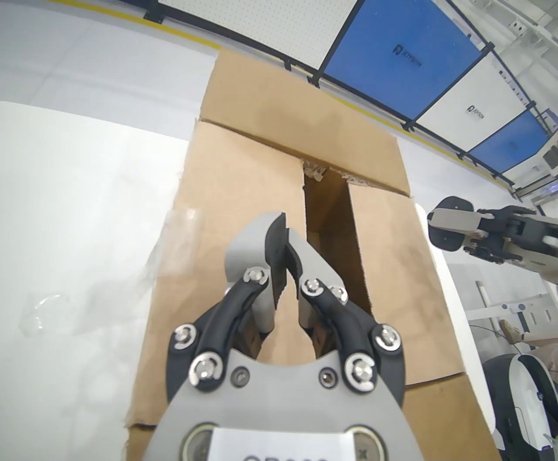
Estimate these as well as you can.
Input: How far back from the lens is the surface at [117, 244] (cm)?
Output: ~26.3 centimeters
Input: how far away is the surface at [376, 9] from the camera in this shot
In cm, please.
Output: ~166.7 centimeters
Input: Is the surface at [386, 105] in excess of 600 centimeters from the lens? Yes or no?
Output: No
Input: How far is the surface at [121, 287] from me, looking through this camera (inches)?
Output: ~9.7 inches
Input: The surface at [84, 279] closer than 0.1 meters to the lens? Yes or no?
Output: No
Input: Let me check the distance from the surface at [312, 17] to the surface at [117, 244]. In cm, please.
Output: ~241.4 centimeters
